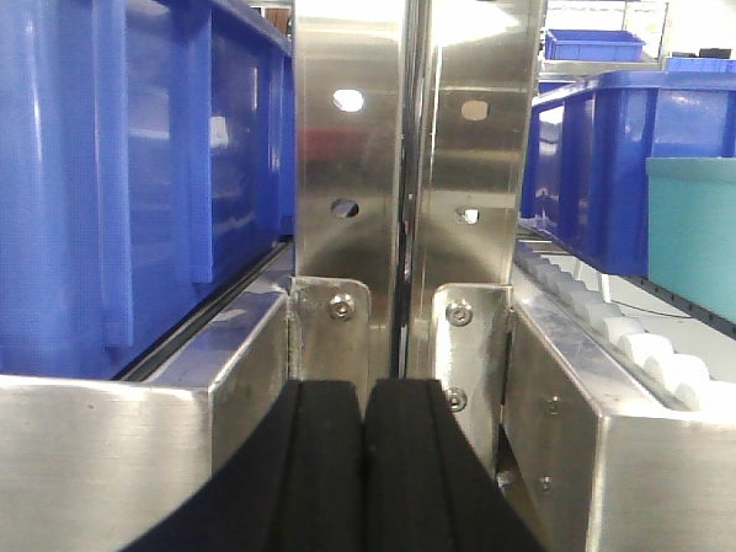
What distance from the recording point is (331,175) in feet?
0.862

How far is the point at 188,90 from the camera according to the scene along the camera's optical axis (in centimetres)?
30.3

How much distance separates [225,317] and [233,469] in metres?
0.161

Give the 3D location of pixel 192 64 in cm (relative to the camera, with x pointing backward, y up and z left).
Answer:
(-29.9, 10.6, 8.8)

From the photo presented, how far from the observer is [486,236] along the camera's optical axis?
0.274 metres

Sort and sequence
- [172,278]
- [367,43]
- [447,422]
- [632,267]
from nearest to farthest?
1. [447,422]
2. [367,43]
3. [172,278]
4. [632,267]

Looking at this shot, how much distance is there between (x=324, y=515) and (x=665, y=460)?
13.9 cm

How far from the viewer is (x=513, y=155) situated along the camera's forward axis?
266 mm

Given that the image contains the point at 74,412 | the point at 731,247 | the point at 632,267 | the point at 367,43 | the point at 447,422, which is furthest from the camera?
the point at 632,267

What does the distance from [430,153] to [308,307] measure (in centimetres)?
9.0

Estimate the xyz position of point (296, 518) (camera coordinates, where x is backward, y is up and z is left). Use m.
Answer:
(-0.071, -0.028, 0.008)

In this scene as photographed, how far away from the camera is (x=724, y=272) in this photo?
0.426 meters

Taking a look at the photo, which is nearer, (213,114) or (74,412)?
(74,412)

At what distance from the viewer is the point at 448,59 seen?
244 millimetres

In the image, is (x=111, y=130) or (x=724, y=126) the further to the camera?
(x=724, y=126)

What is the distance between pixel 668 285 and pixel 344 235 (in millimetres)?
351

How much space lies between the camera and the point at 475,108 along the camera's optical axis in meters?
0.257

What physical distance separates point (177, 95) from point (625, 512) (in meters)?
0.257

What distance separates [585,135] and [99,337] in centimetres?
49.1

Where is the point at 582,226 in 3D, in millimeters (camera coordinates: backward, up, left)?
(-611, 49, -214)

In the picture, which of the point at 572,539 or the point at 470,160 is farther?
the point at 470,160

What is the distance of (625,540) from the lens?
18.1 cm

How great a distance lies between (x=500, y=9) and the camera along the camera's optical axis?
0.797ft
